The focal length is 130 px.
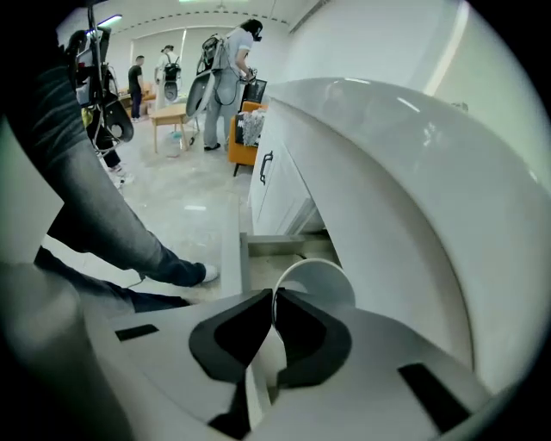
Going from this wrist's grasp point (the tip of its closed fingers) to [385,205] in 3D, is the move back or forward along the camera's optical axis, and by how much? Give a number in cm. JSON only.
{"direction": "back", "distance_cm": 2.5}

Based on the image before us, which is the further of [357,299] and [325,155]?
[325,155]

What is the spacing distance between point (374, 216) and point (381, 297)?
66 mm

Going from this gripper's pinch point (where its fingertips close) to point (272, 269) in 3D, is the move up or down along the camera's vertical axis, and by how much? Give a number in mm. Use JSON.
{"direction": "down", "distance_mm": 33}

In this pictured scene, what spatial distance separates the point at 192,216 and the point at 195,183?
1.200 feet

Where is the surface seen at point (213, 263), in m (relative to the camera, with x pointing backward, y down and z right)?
(-0.712, 0.238, -0.374)

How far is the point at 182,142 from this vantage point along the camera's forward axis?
52.95 inches

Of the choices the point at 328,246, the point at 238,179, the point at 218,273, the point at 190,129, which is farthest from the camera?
the point at 190,129

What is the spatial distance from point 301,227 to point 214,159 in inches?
57.09

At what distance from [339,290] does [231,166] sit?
4.694 feet

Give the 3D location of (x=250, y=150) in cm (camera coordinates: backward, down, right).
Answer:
(-98.0, -61.8, -21.3)

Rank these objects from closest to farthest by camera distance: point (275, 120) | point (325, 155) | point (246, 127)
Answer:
point (325, 155) → point (275, 120) → point (246, 127)

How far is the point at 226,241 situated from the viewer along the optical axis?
12.4 cm

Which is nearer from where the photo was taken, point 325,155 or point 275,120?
point 325,155

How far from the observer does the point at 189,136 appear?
1.475m

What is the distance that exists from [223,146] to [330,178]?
1.798 metres

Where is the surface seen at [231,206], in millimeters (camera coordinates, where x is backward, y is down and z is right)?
(-149, -22, -53)

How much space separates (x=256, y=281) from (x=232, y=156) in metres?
1.112

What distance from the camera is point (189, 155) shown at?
4.017 feet

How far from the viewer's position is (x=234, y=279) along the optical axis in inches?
4.03

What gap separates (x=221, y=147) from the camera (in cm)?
144.8

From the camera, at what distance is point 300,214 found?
226 mm

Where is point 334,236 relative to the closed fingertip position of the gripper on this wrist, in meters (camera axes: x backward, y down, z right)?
(-0.034, -0.039, 0.075)

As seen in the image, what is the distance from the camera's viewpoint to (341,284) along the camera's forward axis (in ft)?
0.371

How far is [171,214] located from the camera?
80.1cm

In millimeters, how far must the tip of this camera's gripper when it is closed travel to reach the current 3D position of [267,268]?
135

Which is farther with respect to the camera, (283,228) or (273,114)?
(273,114)
